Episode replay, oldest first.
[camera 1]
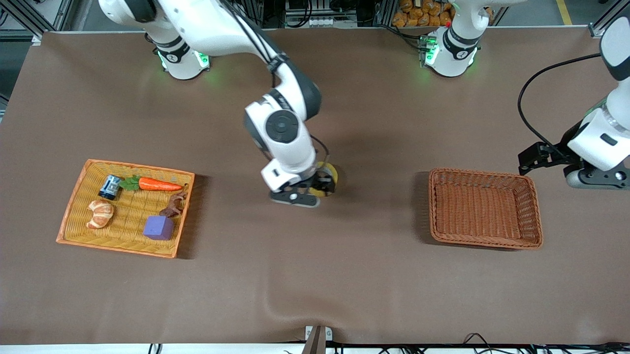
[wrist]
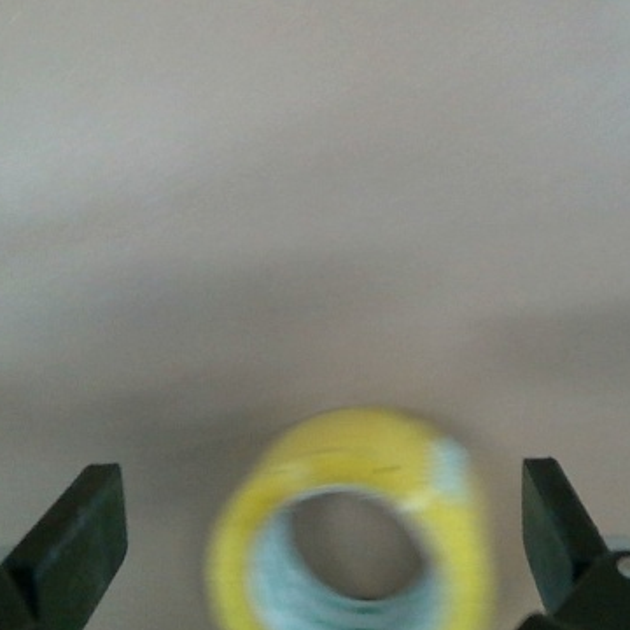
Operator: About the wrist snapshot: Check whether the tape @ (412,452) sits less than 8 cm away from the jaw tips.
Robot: no
